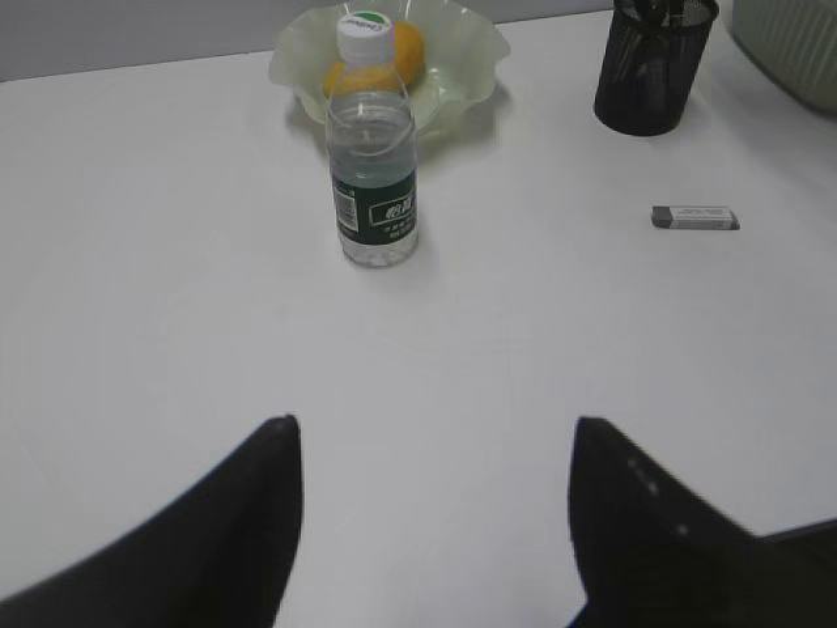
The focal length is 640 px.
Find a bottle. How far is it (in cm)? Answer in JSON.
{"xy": [370, 124], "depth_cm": 39.5}
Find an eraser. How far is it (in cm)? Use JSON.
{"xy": [667, 216], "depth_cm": 49.2}
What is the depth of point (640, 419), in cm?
39.0
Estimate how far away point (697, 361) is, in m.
0.42
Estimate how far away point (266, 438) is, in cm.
10.5
